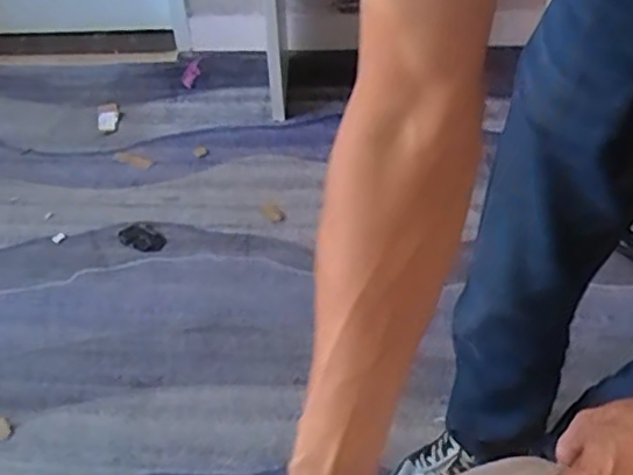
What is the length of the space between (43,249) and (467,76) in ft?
4.501

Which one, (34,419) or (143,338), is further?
(143,338)

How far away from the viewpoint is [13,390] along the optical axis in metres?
1.276

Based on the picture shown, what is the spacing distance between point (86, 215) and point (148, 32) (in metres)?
0.699

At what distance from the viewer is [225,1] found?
1879 millimetres

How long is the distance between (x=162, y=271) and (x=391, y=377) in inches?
44.18

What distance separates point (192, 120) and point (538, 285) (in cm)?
130.5

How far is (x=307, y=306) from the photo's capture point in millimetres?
1368

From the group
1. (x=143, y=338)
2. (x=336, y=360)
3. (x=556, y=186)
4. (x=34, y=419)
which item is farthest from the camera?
(x=143, y=338)

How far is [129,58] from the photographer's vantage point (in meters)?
1.957

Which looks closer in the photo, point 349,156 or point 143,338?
point 349,156

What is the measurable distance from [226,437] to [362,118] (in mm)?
943

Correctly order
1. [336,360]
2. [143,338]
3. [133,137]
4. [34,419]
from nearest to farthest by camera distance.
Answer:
[336,360] → [34,419] → [143,338] → [133,137]

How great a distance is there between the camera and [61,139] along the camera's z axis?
1812mm

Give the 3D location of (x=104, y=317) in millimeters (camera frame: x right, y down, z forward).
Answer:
(-457, 172, 1406)

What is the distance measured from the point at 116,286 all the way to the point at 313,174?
530 mm

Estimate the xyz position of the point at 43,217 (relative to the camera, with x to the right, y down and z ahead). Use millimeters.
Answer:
(-677, -51, 1612)

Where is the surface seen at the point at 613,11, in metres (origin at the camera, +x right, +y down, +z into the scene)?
(0.223, -0.170, 0.515)

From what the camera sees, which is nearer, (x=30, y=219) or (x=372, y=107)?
(x=372, y=107)

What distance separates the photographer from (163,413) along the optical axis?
124.4 cm

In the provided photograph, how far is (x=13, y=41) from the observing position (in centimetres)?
205.5

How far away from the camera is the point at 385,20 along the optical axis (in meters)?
0.338

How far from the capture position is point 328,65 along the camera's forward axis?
185.4cm
